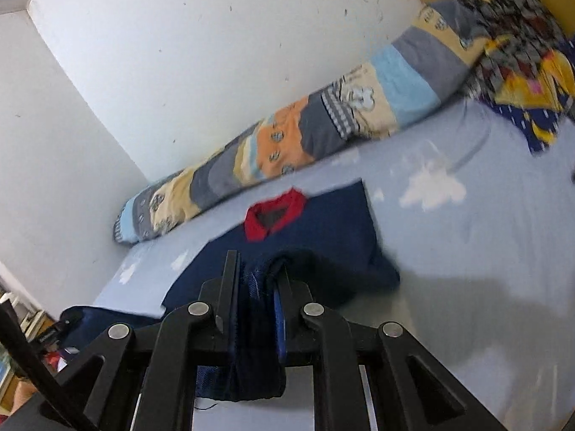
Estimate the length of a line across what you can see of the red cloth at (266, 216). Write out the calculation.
Actual size ≈ 17.6 cm
Edge pixels: (244, 230), (303, 195)
Size in the image = √((303 − 244)² + (230 − 195)²) = 69 px
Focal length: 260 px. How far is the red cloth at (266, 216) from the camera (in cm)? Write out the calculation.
Distance = focal length × actual size / size in the image = 260 × 17.6 / 69 = 66.3 cm
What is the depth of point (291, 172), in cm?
82.1
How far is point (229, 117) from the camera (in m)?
1.348
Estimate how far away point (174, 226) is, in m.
1.110
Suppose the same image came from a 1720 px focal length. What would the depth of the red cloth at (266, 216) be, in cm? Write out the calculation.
Distance = focal length × actual size / size in the image = 1720 × 17.6 / 69 = 438.7 cm
